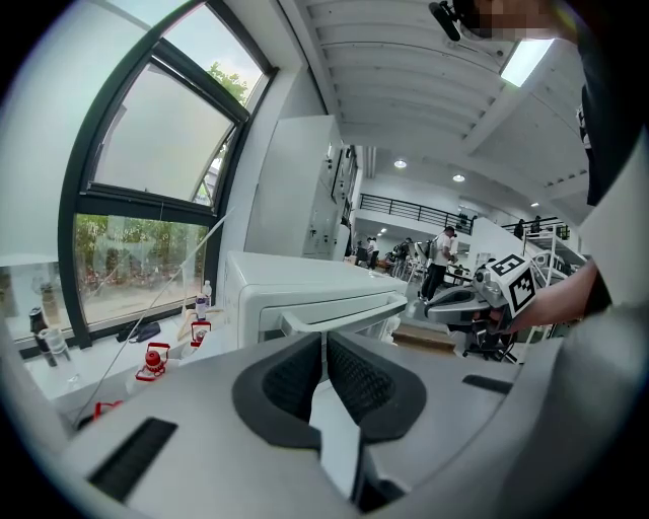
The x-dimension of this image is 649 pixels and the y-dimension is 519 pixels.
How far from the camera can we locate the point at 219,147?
36.71 inches

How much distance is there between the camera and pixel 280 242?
2.951 ft

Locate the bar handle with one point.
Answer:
(350, 320)

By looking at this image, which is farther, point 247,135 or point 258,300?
point 247,135

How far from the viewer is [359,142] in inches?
80.22

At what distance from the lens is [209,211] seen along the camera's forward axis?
921 millimetres

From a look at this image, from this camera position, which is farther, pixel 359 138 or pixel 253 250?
pixel 359 138

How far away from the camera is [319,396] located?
0.26 meters

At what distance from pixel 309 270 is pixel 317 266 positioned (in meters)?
0.06

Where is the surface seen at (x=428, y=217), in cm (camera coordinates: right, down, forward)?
(439.8, -160.5, 559.1)

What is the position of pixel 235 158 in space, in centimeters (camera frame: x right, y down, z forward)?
(-67.0, -74.6, 96.7)

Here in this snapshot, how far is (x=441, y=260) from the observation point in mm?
2661

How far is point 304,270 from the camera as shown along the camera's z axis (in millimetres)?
315

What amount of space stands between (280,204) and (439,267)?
3296 mm

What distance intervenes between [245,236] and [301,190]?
48.8 cm

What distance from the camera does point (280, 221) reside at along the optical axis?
89.8 cm

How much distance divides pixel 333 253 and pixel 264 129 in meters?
1.32

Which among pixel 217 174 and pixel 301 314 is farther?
pixel 217 174
